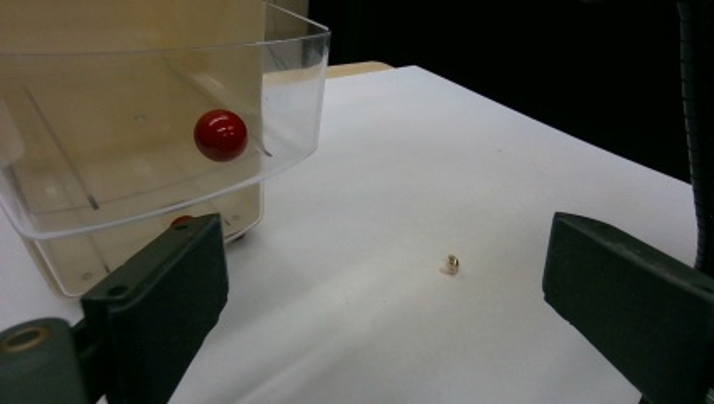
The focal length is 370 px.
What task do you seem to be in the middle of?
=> It isn't certain, but I may be about to work with the clear plastic drawer or the tiny object on the table.
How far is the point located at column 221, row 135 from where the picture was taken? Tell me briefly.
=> It's 0.117 m away.
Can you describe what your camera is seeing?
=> Between two dark gripper fingers there is a white tabletop with a tiny gold-coloured object on it, and to the left is a clear plastic container or drawer with a shiny red ball-shaped piece.
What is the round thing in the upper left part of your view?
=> It's a shiny red ball-shaped piece, possibly a knob, at the clear plastic container.
